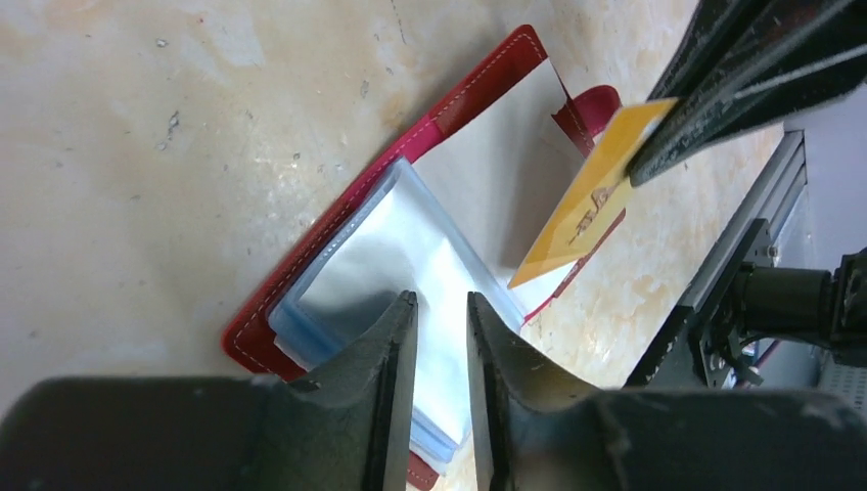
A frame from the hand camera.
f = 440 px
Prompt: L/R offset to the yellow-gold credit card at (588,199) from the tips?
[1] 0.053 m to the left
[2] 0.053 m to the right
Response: 2

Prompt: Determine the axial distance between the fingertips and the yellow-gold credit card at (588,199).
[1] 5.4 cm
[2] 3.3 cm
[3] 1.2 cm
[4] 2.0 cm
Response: 2

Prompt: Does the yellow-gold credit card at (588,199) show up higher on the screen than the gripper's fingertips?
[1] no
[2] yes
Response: 2

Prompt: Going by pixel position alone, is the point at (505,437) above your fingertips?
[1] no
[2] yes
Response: 1

